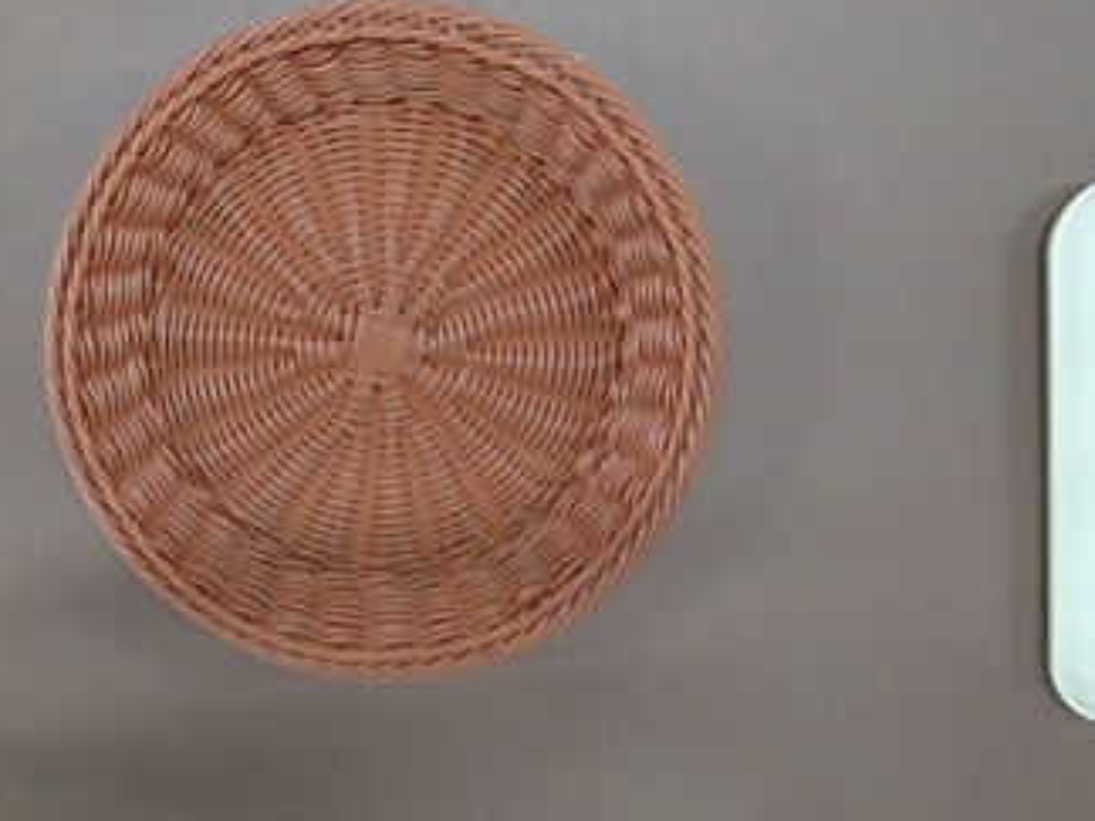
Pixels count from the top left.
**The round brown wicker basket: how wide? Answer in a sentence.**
I'd put it at 11.4 inches.

